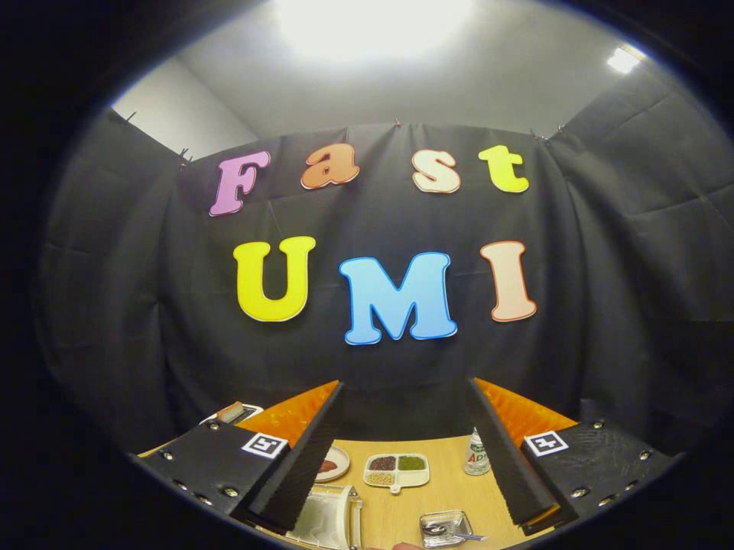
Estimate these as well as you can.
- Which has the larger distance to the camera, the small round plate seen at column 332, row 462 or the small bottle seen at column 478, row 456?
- That's the small round plate.
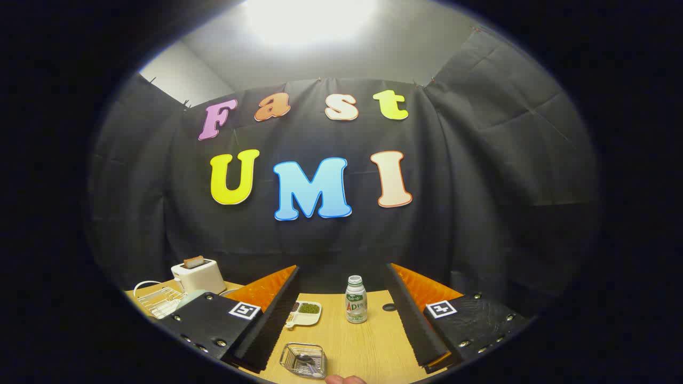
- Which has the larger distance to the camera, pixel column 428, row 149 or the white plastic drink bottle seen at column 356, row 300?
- That's pixel column 428, row 149.
